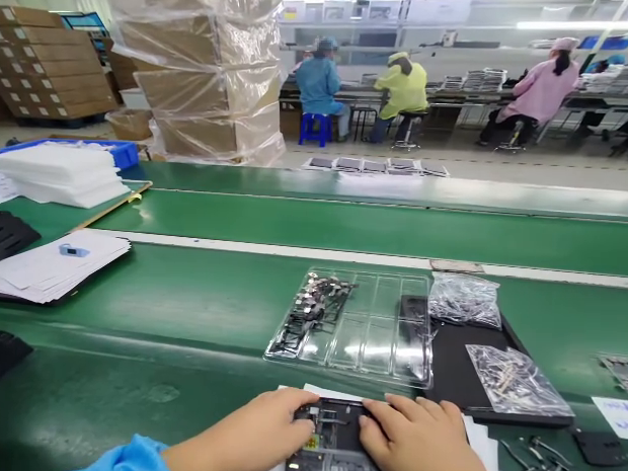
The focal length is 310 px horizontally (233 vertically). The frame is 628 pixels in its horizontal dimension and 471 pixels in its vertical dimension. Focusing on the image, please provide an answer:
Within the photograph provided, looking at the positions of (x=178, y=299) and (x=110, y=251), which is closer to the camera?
(x=178, y=299)

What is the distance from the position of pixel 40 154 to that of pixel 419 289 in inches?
42.86

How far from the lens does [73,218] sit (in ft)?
2.564

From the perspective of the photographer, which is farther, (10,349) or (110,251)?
(110,251)

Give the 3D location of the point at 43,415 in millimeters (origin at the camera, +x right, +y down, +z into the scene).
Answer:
(-329, 289, 325)

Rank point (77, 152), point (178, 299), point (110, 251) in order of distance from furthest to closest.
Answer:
point (77, 152)
point (110, 251)
point (178, 299)

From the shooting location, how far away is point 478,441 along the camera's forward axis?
0.933 ft

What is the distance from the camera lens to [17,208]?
0.817m

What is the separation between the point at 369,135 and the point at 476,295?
4.325 m

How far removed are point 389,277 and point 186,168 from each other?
1162 mm

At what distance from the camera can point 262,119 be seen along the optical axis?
146.3 cm

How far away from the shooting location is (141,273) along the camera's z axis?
61.3 cm

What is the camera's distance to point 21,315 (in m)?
0.481

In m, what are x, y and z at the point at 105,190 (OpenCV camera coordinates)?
(-0.574, -0.161, 0.869)

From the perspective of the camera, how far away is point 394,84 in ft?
12.187

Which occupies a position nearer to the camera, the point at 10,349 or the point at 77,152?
the point at 10,349

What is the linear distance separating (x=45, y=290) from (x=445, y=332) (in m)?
0.664

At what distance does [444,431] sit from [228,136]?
1.299 meters

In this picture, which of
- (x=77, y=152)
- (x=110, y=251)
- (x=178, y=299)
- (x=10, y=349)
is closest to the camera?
(x=10, y=349)

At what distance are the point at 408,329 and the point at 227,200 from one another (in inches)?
67.69

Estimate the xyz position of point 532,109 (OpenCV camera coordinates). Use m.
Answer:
(2.091, -1.572, 3.426)

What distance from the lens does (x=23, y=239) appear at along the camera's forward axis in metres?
0.645

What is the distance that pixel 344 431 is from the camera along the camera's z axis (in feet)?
0.908
